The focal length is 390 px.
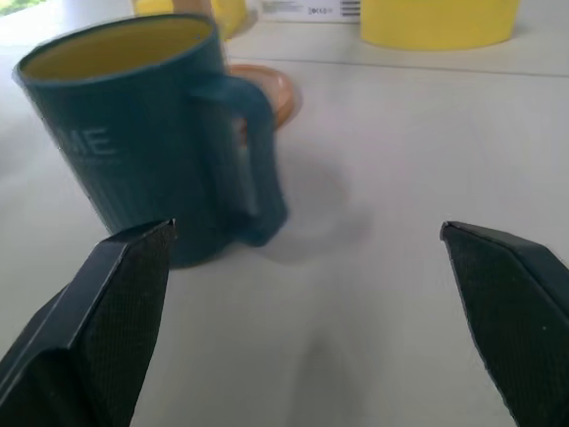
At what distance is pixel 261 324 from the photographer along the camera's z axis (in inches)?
6.02

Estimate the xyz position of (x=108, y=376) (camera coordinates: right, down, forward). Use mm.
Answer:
(-29, 27, 62)

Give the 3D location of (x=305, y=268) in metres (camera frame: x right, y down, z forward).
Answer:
(0.009, 0.024, 0.172)

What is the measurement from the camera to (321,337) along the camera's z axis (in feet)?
0.478

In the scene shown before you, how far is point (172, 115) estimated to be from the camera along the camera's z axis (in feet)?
0.441

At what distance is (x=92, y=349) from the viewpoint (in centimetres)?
5.9

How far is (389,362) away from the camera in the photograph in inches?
5.29

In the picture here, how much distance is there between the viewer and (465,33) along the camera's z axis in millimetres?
315

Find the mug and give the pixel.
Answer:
(151, 138)

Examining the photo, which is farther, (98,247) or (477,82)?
(477,82)

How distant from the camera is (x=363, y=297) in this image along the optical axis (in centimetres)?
15.6

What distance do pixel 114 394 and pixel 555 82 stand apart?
32.1 centimetres

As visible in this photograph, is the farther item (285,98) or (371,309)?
(285,98)

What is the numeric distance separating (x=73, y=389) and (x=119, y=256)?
23 millimetres

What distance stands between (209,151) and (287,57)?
0.245 m

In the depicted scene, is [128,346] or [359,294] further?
[359,294]

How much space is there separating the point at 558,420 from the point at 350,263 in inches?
4.29

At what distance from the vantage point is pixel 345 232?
185 mm
